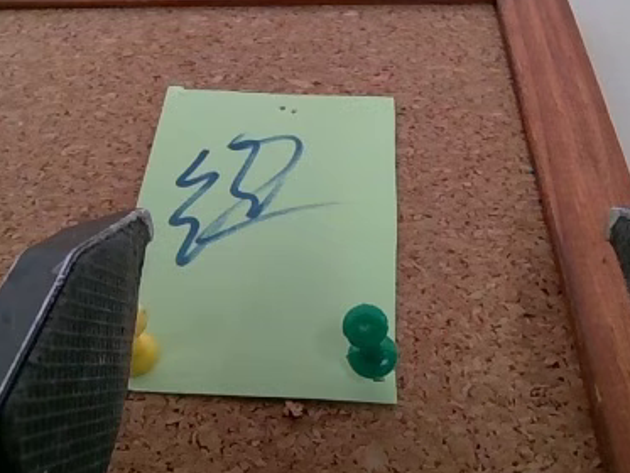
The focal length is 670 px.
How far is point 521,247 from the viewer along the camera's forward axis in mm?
134

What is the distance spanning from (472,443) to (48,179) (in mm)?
103

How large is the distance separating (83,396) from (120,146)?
8.8 centimetres

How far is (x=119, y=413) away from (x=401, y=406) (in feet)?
0.158

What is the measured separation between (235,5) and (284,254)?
0.086 meters

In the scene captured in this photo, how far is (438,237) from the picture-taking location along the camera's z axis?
0.447 ft

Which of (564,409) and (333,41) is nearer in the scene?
(564,409)

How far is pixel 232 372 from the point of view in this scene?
0.389 feet

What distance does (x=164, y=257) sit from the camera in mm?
133

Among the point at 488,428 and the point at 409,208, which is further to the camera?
the point at 409,208

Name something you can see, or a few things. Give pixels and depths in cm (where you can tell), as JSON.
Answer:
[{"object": "green plastic-headed pushpin", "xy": [369, 338], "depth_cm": 11.3}, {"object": "yellow-headed pushpin", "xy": [144, 348]}]

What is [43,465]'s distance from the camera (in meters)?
0.064

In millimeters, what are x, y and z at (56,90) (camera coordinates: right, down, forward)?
(-66, -37, 164)

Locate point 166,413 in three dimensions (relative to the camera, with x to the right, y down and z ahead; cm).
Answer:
(-2.6, 3.0, 11.5)

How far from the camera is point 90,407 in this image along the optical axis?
3.10 inches

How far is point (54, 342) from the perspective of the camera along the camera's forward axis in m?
0.067

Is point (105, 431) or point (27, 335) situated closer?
point (27, 335)

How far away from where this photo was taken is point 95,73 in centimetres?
16.7
